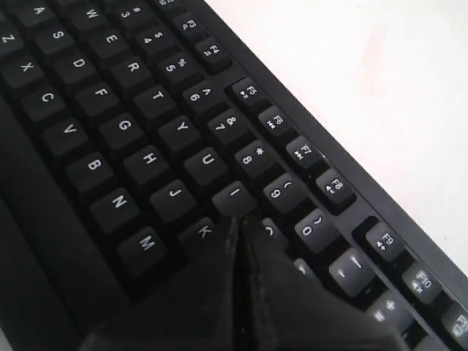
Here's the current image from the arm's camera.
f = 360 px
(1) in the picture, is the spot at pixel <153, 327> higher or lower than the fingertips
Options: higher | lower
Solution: lower
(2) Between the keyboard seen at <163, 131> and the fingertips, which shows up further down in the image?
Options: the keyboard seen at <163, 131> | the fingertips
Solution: the fingertips
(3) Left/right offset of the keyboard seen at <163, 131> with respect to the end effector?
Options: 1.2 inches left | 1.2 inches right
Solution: 1.2 inches left
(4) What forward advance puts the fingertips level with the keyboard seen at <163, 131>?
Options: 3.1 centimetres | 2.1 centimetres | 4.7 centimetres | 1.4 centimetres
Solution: 4.7 centimetres
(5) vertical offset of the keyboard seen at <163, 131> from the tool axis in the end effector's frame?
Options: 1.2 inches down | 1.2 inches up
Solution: 1.2 inches up
